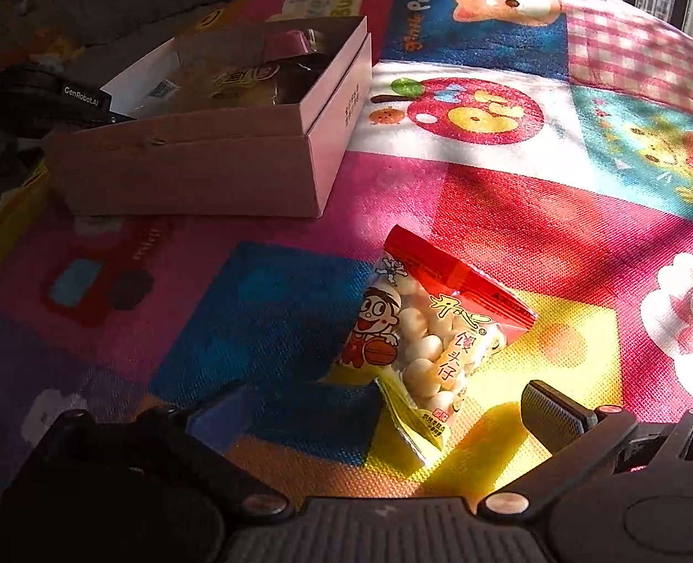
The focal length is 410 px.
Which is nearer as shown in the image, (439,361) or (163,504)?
(163,504)

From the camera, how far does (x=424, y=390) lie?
0.134 m

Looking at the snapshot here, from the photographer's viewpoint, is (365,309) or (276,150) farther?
(276,150)

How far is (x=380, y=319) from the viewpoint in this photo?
0.149 meters

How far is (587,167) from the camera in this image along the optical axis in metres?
0.242

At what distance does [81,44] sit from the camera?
118.9 cm

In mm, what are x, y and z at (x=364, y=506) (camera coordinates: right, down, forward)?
(2, 34, 56)

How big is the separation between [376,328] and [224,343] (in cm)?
7.3

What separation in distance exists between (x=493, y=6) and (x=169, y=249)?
41.5 centimetres

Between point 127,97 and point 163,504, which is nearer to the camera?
point 163,504

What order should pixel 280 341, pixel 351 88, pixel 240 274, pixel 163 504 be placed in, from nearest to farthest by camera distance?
pixel 163 504, pixel 280 341, pixel 240 274, pixel 351 88

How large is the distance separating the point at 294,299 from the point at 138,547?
5.90 inches

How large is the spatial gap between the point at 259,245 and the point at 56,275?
0.475 feet

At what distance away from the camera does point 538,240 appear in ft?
0.657

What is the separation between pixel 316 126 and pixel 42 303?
7.80 inches

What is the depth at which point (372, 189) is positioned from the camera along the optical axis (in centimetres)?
23.9

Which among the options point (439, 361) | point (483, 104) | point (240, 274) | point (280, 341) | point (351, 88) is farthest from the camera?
point (483, 104)

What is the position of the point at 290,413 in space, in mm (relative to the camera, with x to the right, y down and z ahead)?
(-22, 51, 153)

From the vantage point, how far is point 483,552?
0.044 m

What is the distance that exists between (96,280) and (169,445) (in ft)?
0.598

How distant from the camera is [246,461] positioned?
0.141m

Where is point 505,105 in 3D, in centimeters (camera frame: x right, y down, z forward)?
(13.1, -14.9, 30.5)

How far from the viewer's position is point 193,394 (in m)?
0.161
